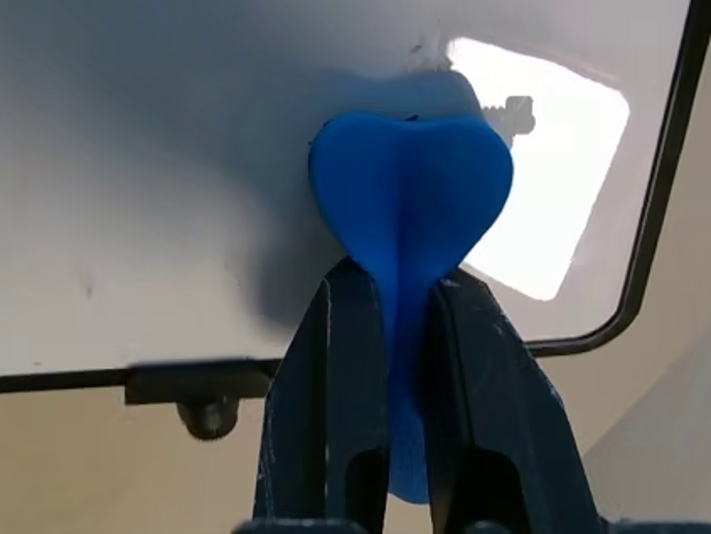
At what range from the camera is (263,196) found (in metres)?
0.129

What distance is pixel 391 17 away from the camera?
11.3 centimetres

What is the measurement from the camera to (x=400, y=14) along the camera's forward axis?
11.2 cm

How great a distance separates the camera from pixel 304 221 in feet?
0.437

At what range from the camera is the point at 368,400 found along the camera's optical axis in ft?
0.282

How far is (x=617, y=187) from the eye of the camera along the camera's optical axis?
5.54 inches

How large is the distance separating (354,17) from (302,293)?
0.059m

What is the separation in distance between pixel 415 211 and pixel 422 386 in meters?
0.030

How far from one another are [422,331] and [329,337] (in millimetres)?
23

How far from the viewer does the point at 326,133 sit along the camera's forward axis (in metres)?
0.110

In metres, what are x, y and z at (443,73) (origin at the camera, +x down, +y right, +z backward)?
(-0.036, 0.016, -0.120)

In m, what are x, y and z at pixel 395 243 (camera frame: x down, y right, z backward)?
(-0.004, 0.007, -0.113)

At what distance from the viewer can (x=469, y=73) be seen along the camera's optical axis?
4.75 inches

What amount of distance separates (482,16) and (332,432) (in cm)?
7.6

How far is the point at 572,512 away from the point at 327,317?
1.68 inches

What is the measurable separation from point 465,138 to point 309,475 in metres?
0.060

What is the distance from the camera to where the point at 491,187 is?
110 millimetres

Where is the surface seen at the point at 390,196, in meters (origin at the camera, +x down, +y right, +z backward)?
(-0.012, 0.006, -0.111)
